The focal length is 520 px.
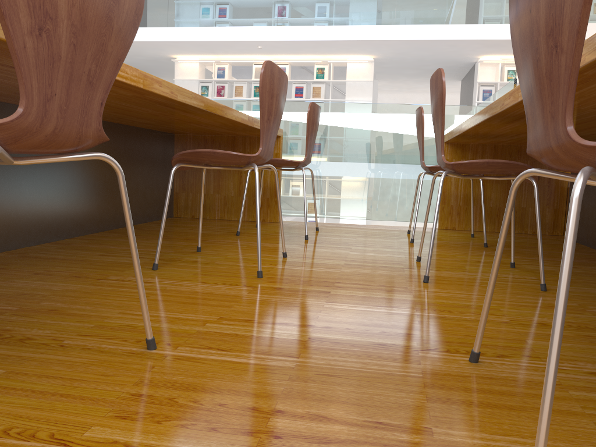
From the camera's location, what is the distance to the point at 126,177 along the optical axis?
283 centimetres

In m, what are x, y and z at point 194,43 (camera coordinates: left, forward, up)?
(1.68, 8.40, 2.93)

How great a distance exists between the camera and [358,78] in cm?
904

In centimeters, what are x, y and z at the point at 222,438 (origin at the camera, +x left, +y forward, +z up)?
(10, 67, -28)

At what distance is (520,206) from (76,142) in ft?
9.89

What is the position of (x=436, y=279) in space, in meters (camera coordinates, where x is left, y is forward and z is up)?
(-0.46, 1.73, -0.19)

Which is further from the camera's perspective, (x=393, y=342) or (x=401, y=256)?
(x=401, y=256)

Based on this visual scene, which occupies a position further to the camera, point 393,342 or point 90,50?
point 393,342

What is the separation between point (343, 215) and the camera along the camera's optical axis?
11.3 feet

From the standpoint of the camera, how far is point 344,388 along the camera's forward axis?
84 cm

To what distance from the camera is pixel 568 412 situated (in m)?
0.78

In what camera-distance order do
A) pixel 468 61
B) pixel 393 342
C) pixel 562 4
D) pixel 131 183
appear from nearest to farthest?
1. pixel 562 4
2. pixel 393 342
3. pixel 131 183
4. pixel 468 61

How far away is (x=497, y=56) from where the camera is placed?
855 cm

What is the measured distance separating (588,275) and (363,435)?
1.57 m

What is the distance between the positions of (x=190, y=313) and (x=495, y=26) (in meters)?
7.61

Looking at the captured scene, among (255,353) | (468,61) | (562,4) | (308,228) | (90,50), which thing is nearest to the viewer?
(562,4)

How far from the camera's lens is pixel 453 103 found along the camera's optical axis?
1274 cm

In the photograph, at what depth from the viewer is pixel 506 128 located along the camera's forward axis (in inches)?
86.1

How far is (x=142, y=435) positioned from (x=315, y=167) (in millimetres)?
2866

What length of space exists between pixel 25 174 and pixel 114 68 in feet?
4.70

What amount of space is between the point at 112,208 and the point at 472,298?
6.36 feet

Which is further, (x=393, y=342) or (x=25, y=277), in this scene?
(x=25, y=277)

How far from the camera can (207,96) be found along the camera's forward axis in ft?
31.2
